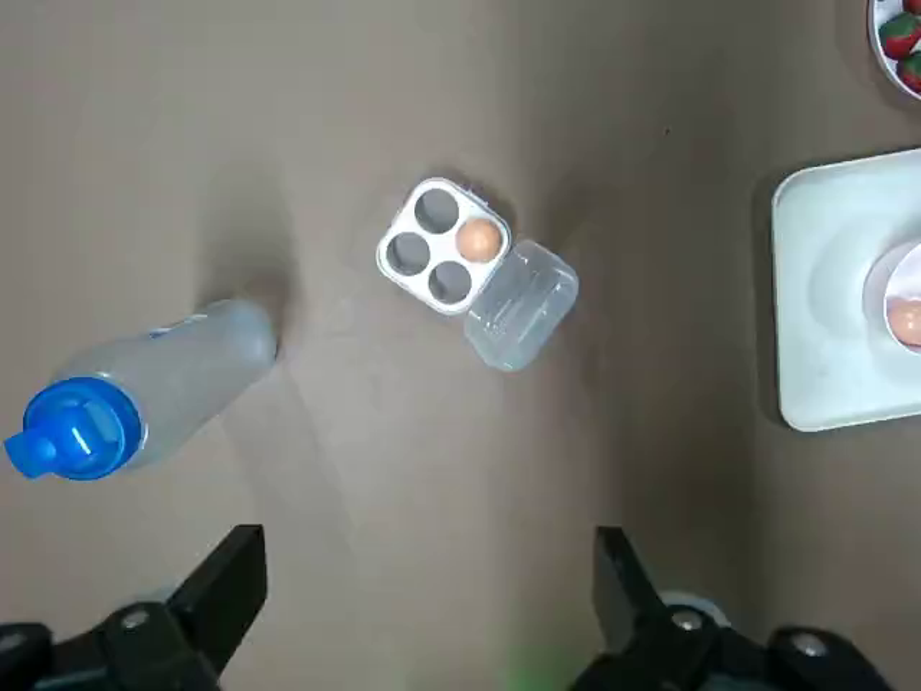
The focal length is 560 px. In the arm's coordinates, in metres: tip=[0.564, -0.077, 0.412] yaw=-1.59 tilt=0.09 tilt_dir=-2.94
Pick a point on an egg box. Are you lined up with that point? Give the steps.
Egg box: at (515, 294)
Spot straight below the gripper: (453, 316)
Gap right in the image ≈ 0.055 m
Gap up in the image ≈ 0.029 m
Image right, in the arm's axes = (cos(yaw), sin(yaw)) = (cos(-1.59), sin(-1.59)) = (-0.019, -1.000)
Image up, in the arm's axes = (-sin(yaw), cos(yaw)) = (1.000, -0.019)
Move = gap right * image right + gap up * image up = 0.055 * (-0.019, -1.000) + 0.029 * (1.000, -0.019) = (0.028, -0.056) m
Goal = tip + move = (0.564, -0.077) + (0.028, -0.056) = (0.592, -0.133) m
Length of the move = sqrt(0.028^2 + (-0.056)^2) = 0.063 m
Lined up (within 0.02 m)? 0.063 >= 0.02, so no
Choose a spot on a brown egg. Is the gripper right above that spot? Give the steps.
Brown egg: at (478, 241)
Spot straight below the gripper: (453, 316)
Gap right in the image ≈ 0.023 m
Gap up in the image ≈ 0.075 m
Image right, in the arm's axes = (cos(yaw), sin(yaw)) = (cos(-1.59), sin(-1.59)) = (-0.019, -1.000)
Image up, in the arm's axes = (-sin(yaw), cos(yaw)) = (1.000, -0.019)
Move = gap right * image right + gap up * image up = 0.023 * (-0.019, -1.000) + 0.075 * (1.000, -0.019) = (0.075, -0.024) m
Goal = tip + move = (0.564, -0.077) + (0.075, -0.024) = (0.639, -0.101) m
Length of the move = sqrt(0.075^2 + (-0.024)^2) = 0.079 m
Lined up (within 0.02 m)? 0.079 >= 0.02, so no
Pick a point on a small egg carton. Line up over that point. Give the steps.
Small egg carton: at (420, 258)
Spot straight below the gripper: (453, 316)
Gap right in the image ≈ -0.030 m
Gap up in the image ≈ 0.058 m
Image right, in the arm's axes = (cos(yaw), sin(yaw)) = (cos(-1.59), sin(-1.59)) = (-0.019, -1.000)
Image up, in the arm's axes = (-sin(yaw), cos(yaw)) = (1.000, -0.019)
Move = gap right * image right + gap up * image up = -0.030 * (-0.019, -1.000) + 0.058 * (1.000, -0.019) = (0.059, 0.029) m
Goal = tip + move = (0.564, -0.077) + (0.059, 0.029) = (0.623, -0.048) m
Length of the move = sqrt(0.059^2 + 0.029^2) = 0.066 m
Lined up already (within 0.02 m)? 0.066 >= 0.02, so no
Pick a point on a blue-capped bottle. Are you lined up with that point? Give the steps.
Blue-capped bottle: at (130, 399)
Spot straight below the gripper: (453, 316)
Gap right in the image ≈ -0.194 m
Gap up in the image ≈ -0.015 m
Image right, in the arm's axes = (cos(yaw), sin(yaw)) = (cos(-1.59), sin(-1.59)) = (-0.019, -1.000)
Image up, in the arm's axes = (-sin(yaw), cos(yaw)) = (1.000, -0.019)
Move = gap right * image right + gap up * image up = -0.194 * (-0.019, -1.000) + (-0.015) * (1.000, -0.019) = (-0.011, 0.194) m
Goal = tip + move = (0.564, -0.077) + (-0.011, 0.194) = (0.553, 0.117) m
Length of the move = sqrt((-0.011)^2 + 0.194^2) = 0.194 m
Lined up (within 0.02 m)? 0.194 >= 0.02, so no
